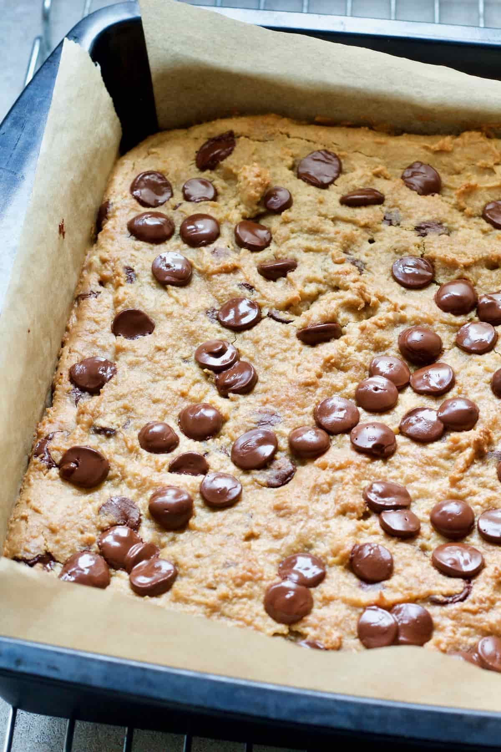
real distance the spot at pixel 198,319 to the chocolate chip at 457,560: 102mm
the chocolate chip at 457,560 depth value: 307mm
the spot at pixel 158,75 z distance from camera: 381mm
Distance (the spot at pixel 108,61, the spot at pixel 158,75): 17mm
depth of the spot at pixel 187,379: 342mm
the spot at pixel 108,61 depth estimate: 382mm
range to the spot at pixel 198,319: 353mm
